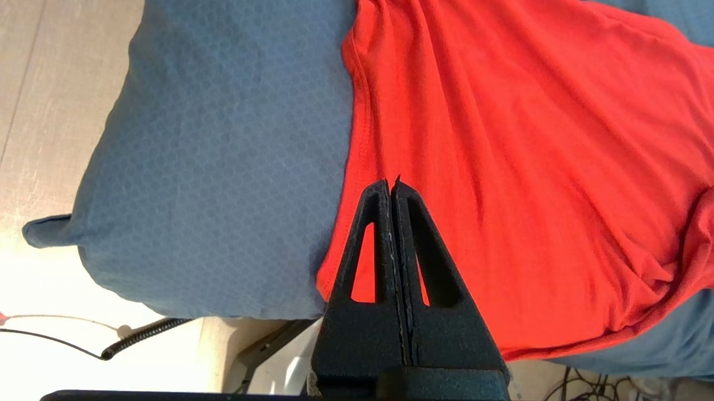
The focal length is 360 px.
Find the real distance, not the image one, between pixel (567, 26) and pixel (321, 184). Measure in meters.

0.289

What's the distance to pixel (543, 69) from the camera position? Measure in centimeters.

33.3

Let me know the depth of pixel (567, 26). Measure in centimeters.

34.2

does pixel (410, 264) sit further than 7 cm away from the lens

yes

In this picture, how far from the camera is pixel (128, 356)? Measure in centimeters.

70.5

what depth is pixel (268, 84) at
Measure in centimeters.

23.8

